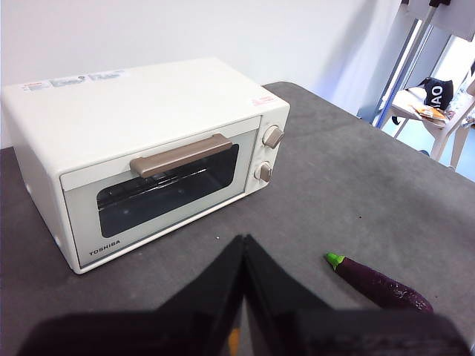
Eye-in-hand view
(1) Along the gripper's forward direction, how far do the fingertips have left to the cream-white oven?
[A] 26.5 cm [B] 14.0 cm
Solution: A
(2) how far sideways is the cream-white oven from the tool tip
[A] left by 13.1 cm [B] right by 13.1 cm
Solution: A
